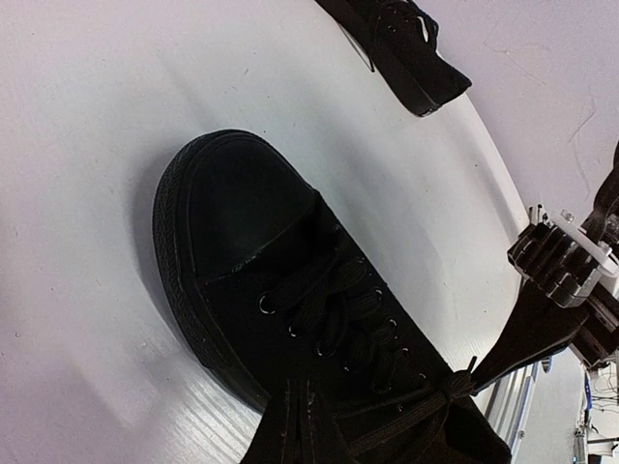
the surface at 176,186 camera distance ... 120 mm.
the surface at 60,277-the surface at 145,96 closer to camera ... The surface at 60,277.
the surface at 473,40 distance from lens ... 488 mm.
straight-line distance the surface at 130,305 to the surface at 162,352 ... 24 mm.
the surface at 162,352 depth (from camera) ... 125 mm.
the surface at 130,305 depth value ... 124 mm.
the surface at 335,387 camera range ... 125 mm.
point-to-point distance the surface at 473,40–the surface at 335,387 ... 629 mm.
